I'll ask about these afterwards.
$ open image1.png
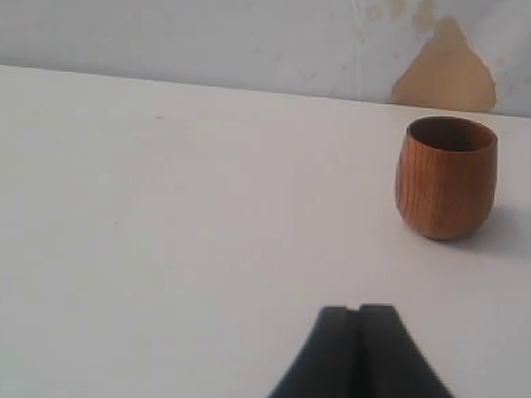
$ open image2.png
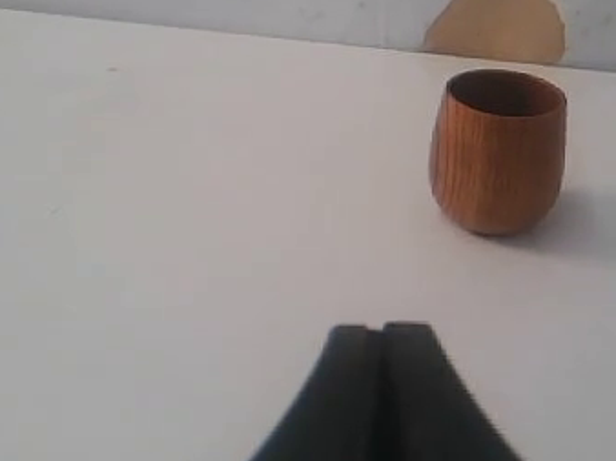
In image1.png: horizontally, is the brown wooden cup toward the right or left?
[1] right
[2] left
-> [1] right
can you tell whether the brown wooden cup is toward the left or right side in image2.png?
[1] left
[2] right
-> [2] right
